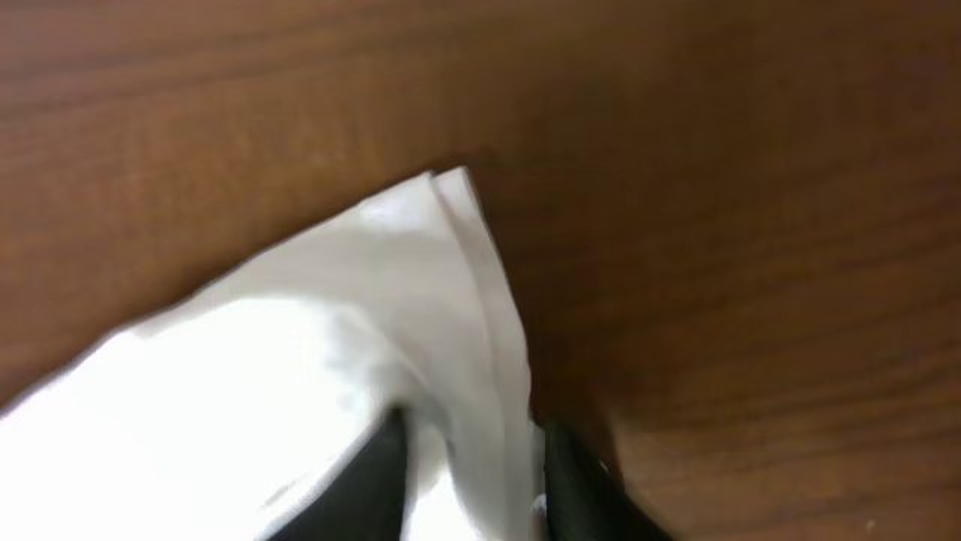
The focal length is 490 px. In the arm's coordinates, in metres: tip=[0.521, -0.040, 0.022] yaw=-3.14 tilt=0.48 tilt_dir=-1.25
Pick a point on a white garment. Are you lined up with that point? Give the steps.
White garment: at (198, 427)
Going straight down, the gripper lands at: (494, 408)
Error right in the picture ~ -0.076 m
Error up in the picture ~ -0.007 m
Picture right, in the arm's axes = (cos(yaw), sin(yaw)) = (cos(-3.14), sin(-3.14)) = (-1.000, -0.002)
Picture up, in the arm's axes = (-sin(yaw), cos(yaw)) = (0.002, -1.000)
Move = error right * picture right + error up * picture up = -0.076 * (-1.000, -0.002) + (-0.007) * (0.002, -1.000) = (0.076, 0.007) m
Goal = tip + move = (0.521, -0.040) + (0.076, 0.007) = (0.597, -0.033) m
Length of the move = sqrt(0.076**2 + 0.007**2) = 0.076 m
Lined up (within 0.02 m)? 0.076 >= 0.02, so no
